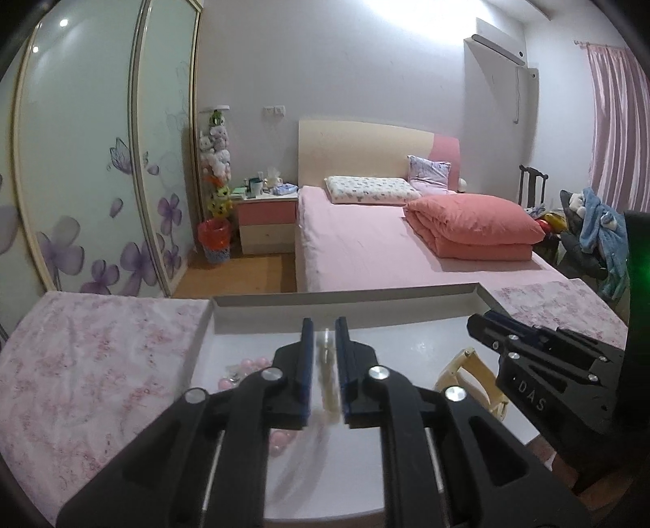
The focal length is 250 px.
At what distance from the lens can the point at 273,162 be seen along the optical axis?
1.903 m

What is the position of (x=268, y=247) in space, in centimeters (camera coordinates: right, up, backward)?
(-43.3, 13.7, -189.8)

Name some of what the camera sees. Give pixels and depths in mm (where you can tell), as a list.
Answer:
- red bin [215,239]: 1700 mm
- pink bead bracelet [248,363]
- cream strap bracelet [463,365]
- bedside cabinet [266,221]: 1802 mm
- white pearl necklace [327,365]
- shallow grey tray [345,294]: 265 mm

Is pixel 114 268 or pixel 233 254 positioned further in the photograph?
pixel 233 254

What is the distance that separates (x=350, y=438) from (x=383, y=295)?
0.519ft

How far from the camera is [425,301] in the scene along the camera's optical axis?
0.276m

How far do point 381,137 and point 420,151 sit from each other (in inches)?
14.84

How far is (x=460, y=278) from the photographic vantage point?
93.6cm

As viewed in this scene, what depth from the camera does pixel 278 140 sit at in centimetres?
182.5

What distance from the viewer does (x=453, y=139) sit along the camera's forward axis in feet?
6.212

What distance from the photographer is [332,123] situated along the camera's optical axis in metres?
1.757

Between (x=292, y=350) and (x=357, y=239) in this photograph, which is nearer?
(x=292, y=350)

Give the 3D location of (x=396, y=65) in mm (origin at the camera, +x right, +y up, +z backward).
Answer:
(623, 1721, -1572)

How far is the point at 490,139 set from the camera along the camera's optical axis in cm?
194.3

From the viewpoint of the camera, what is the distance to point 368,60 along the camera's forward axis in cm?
154.3

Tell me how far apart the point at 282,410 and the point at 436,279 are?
3.212 ft

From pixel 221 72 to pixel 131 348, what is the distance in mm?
2173

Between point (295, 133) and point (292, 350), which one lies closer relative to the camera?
point (292, 350)
